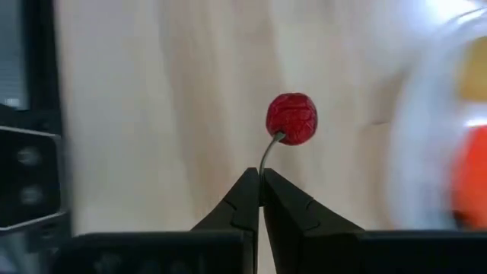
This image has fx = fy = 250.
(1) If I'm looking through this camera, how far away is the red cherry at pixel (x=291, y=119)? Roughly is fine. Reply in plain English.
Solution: I'd estimate 0.12 meters.
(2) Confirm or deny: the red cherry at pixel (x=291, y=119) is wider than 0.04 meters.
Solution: nope
